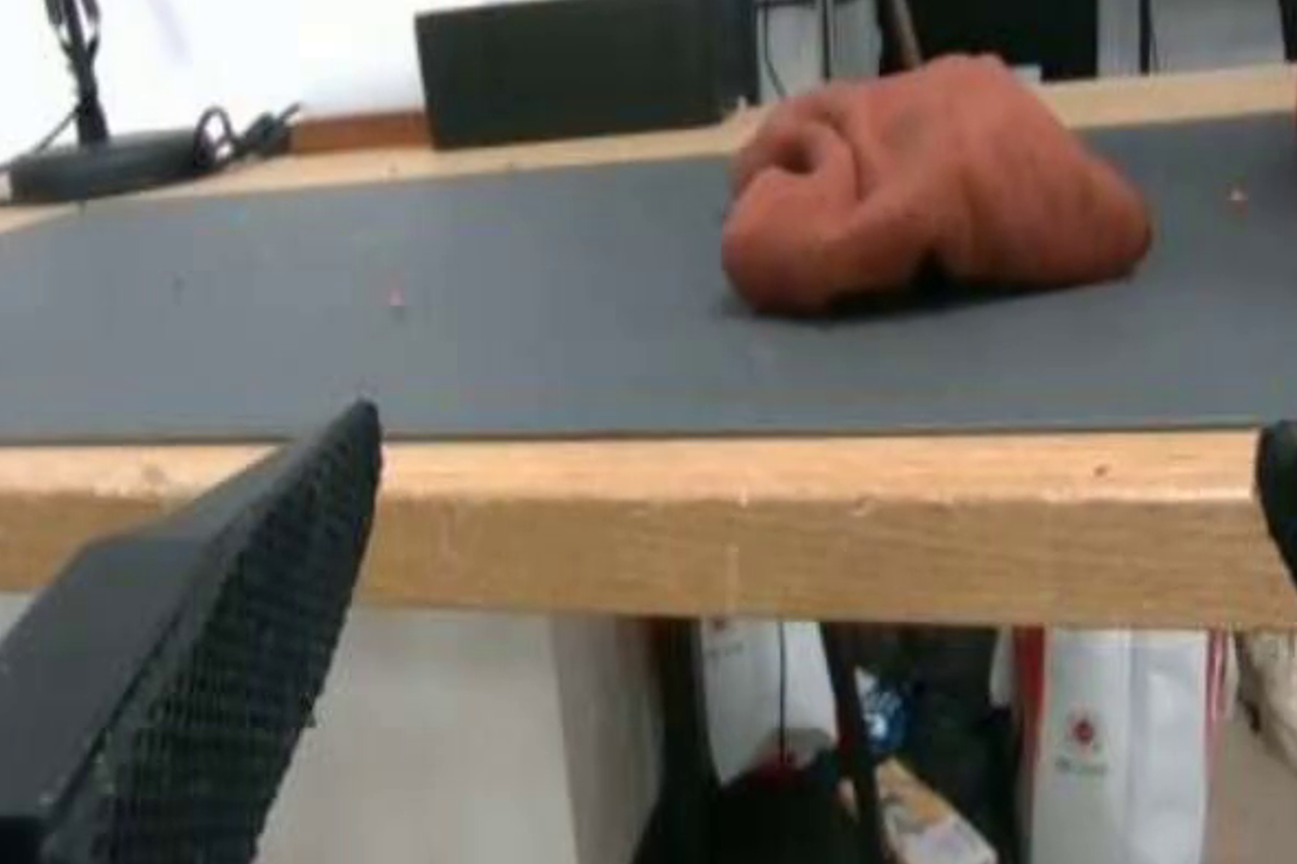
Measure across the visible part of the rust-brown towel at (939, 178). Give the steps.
Physical span ≈ 11.3 cm
Edge pixels: (734, 201), (1101, 161)
Apparent span = √((1101 - 734)² + (201 - 161)²) = 369 px
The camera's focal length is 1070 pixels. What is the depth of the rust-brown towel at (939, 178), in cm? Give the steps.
Distance = focal length × physical span / apparent span = 1070 × 11.3 / 369 = 32.8 cm
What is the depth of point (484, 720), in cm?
107.5
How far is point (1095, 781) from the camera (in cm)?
117.0
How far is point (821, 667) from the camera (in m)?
1.314
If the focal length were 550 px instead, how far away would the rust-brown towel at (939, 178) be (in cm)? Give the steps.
Distance = focal length × physical span / apparent span = 550 × 11.3 / 369 = 16.8 cm
